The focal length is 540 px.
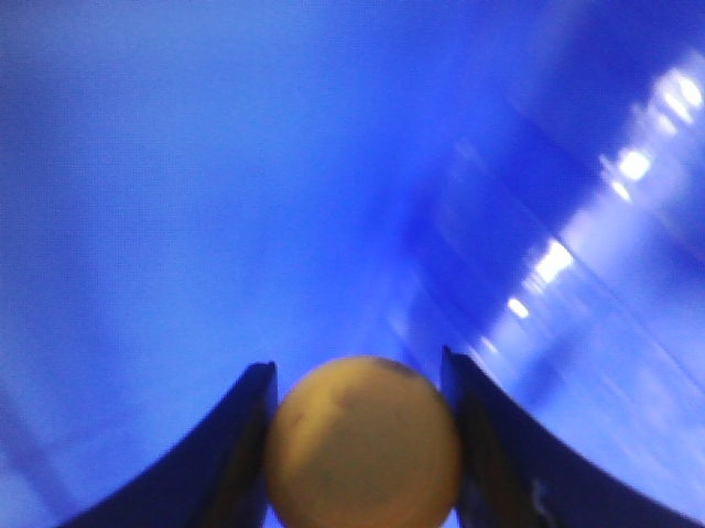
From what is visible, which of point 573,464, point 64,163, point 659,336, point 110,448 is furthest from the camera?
point 110,448

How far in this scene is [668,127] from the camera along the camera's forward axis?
0.352 feet

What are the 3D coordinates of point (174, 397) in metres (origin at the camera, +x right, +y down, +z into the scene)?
(-0.061, 0.051, 0.191)

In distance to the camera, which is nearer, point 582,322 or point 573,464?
point 573,464

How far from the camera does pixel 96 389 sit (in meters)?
0.161

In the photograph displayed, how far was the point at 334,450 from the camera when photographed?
0.318ft

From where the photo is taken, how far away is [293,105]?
0.116 metres

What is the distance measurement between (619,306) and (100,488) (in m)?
0.203

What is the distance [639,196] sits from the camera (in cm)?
11.7

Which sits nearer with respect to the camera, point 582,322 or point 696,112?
point 696,112

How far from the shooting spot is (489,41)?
129 mm

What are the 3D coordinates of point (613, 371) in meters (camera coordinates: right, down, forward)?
(0.067, 0.030, 0.138)

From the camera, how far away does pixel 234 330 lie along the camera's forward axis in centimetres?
17.6

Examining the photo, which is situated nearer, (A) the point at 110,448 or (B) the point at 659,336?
(B) the point at 659,336

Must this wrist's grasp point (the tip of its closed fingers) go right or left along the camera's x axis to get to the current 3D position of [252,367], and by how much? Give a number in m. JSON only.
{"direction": "left", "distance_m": 0.022}

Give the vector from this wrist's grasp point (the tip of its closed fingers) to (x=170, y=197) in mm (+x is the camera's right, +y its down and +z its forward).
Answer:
(-42, -44, 2)

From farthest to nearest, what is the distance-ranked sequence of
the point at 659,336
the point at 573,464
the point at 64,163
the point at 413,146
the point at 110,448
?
the point at 110,448 > the point at 413,146 > the point at 659,336 > the point at 64,163 > the point at 573,464

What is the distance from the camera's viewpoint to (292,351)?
21.4 centimetres

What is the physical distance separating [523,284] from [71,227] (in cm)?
11.3

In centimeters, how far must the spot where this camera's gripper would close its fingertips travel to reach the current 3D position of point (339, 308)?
9.0

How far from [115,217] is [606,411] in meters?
0.130

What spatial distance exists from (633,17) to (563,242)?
0.053 metres

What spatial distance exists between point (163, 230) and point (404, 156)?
68mm

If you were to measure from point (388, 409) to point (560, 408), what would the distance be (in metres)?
0.079

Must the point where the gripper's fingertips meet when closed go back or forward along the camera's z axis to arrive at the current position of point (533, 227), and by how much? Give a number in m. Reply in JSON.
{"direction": "forward", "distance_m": 0.025}

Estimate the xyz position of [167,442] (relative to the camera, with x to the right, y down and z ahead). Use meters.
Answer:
(-0.072, 0.077, 0.218)

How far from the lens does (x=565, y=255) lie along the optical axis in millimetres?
137
